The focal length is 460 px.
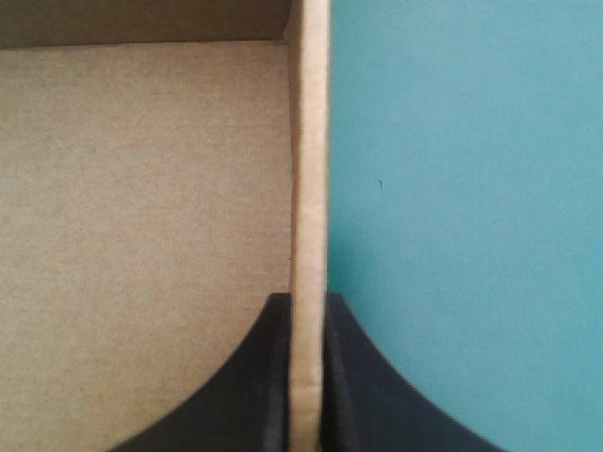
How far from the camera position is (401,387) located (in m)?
0.078

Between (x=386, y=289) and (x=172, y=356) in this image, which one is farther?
(x=386, y=289)

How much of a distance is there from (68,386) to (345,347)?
0.125 meters

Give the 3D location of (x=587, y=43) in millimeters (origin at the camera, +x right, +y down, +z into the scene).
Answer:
(201, -113, 329)

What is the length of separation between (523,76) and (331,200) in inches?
6.31

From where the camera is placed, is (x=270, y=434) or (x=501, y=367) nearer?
(x=270, y=434)

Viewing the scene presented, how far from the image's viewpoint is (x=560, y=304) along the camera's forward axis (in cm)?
27.2

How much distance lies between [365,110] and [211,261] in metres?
0.207

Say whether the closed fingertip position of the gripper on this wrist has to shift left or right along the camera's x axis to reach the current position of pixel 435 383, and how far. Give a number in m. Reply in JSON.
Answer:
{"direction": "right", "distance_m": 0.076}

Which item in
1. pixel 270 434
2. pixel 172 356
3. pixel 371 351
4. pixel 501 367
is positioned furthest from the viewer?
pixel 501 367

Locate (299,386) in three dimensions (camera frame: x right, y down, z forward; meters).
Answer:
(0.000, 0.035, 0.089)

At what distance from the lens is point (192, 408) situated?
70mm

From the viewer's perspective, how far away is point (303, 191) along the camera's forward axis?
0.097 metres

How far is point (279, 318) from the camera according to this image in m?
0.102

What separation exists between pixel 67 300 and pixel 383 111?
0.242 meters

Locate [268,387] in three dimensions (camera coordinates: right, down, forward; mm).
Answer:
(-5, 30, 76)

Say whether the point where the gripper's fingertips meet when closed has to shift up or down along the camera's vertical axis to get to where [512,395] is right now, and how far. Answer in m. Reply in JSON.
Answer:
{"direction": "down", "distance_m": 0.074}

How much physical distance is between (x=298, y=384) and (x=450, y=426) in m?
0.032

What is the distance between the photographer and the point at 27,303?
17.3 centimetres

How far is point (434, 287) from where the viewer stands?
0.286m

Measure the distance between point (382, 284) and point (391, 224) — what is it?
4.0 centimetres

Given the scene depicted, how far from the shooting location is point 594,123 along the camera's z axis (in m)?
0.307

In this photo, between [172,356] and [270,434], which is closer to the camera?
[270,434]

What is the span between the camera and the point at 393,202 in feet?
1.017

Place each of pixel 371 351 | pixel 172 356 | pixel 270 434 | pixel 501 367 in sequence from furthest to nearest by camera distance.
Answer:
pixel 501 367
pixel 172 356
pixel 371 351
pixel 270 434

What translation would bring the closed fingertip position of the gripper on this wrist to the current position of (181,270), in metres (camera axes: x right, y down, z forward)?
(-0.045, -0.008, 0.047)

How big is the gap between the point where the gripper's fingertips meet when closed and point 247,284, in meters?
0.050
